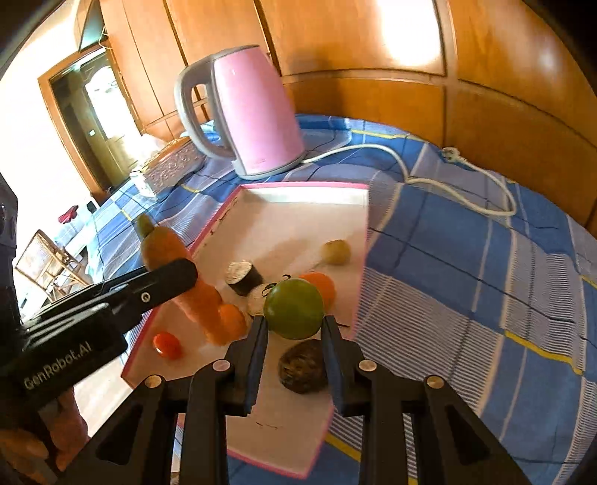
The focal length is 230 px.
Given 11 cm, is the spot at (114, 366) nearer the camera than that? No.
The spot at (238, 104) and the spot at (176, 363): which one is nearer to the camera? the spot at (176, 363)
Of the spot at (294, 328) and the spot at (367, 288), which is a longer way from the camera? the spot at (367, 288)
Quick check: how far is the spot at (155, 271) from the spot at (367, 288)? ~17.8 cm
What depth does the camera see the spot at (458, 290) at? 18.5 cm.
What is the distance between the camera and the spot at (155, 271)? 10.6 cm, roughly.
